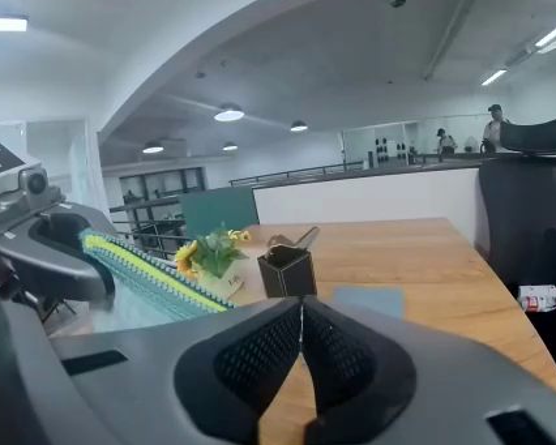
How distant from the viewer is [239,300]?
495 millimetres

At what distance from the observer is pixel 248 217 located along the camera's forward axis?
1166mm

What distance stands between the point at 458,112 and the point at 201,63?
604.5 centimetres

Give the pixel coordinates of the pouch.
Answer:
(139, 269)

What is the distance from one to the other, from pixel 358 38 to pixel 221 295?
4038mm

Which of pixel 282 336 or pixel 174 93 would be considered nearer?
pixel 282 336

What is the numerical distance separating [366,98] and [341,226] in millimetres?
5296

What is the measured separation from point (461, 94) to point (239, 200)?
6.13 metres

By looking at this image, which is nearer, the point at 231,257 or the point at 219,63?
the point at 231,257

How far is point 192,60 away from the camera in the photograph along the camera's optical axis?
130.7cm

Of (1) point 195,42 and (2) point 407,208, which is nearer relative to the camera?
(2) point 407,208

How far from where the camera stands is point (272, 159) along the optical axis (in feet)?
18.53

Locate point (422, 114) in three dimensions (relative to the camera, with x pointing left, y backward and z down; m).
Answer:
(-3.738, -3.838, -2.797)

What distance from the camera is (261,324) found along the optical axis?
0.269 feet

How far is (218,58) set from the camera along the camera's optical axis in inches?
101.44

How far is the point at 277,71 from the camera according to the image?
318.9cm

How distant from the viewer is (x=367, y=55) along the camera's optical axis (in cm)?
276.1

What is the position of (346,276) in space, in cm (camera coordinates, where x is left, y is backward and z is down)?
(-17.8, -49.5, 14.4)
